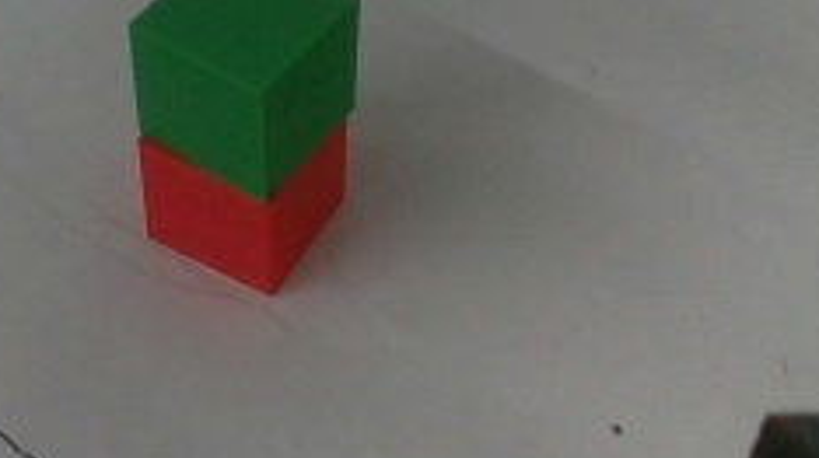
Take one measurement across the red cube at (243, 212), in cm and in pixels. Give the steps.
Physical size ≈ 6.7 cm
Edge pixels: (144, 222), (342, 204)
Size in the image = √((342 − 144)² + (222 − 204)²) = 199 px
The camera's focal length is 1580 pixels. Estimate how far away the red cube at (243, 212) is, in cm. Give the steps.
Distance = focal length × physical size ÷ size in the image = 1580 × 6.7 ÷ 199 = 53.2 cm
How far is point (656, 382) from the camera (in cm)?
49.3
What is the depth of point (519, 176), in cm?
55.1
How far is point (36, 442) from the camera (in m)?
0.481
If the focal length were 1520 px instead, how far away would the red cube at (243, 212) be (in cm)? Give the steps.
Distance = focal length × physical size ÷ size in the image = 1520 × 6.7 ÷ 199 = 51.2 cm
